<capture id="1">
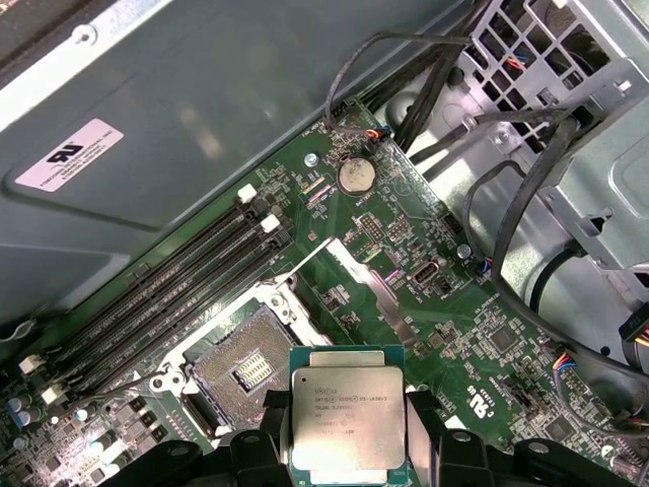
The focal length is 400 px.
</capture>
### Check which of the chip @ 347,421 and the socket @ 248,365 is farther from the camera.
The socket.

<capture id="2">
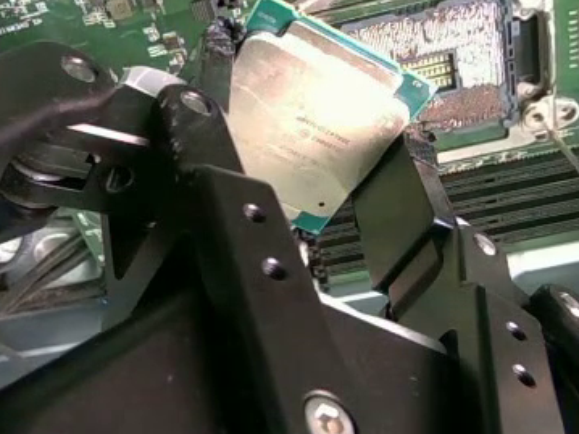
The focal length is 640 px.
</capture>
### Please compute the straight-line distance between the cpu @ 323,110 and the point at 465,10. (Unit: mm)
87 mm.

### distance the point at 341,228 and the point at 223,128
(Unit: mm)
145 mm.

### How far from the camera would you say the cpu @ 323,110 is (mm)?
141 mm.

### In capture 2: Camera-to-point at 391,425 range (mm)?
79 mm.

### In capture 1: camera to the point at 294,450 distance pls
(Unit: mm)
147 mm.

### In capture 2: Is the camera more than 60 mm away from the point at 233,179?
Yep.

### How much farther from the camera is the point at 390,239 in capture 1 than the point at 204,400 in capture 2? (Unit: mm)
158 mm.

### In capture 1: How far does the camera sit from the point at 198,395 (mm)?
223 mm.

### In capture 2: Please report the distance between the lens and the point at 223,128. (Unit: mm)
115 mm.

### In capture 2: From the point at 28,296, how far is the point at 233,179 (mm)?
230 mm.

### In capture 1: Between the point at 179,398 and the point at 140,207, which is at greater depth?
The point at 179,398.

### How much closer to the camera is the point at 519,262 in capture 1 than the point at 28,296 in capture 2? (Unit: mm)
54 mm.

